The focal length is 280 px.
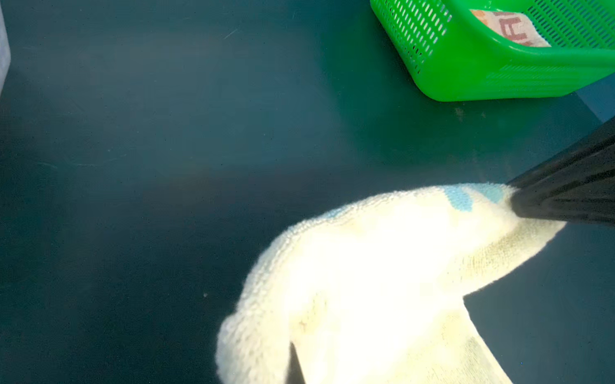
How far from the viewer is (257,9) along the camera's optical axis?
0.327m

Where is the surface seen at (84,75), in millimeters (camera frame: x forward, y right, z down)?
(210, -189, -92)

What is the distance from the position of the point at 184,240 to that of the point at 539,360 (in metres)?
0.313

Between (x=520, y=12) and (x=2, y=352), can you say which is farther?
(x=520, y=12)

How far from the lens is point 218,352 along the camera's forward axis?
0.076 m

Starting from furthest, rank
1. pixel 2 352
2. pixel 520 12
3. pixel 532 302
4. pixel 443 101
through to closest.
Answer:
pixel 520 12 → pixel 443 101 → pixel 532 302 → pixel 2 352

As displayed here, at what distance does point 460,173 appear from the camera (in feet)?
1.089

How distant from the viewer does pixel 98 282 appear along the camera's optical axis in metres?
0.159

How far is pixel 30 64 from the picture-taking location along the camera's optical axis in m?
0.196

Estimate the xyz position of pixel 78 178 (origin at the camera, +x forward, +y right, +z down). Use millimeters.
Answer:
(177, -164, -9)

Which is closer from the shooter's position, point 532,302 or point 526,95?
point 532,302

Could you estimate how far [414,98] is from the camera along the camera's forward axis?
1.185 ft

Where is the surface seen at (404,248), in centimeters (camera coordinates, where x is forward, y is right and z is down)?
(14.2, 4.6, 2.6)

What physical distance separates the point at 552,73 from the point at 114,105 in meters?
0.467

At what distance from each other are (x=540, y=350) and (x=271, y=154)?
0.285 meters

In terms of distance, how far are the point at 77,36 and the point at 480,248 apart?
0.349 metres

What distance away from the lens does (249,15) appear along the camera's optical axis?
0.317 meters

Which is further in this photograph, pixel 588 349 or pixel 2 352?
pixel 588 349

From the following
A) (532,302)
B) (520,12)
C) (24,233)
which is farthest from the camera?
(520,12)

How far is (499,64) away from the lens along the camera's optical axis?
30.3 cm

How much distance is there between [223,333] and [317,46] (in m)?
0.329

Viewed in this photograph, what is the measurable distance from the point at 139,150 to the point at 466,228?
8.99 inches

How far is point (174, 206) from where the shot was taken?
0.642 ft
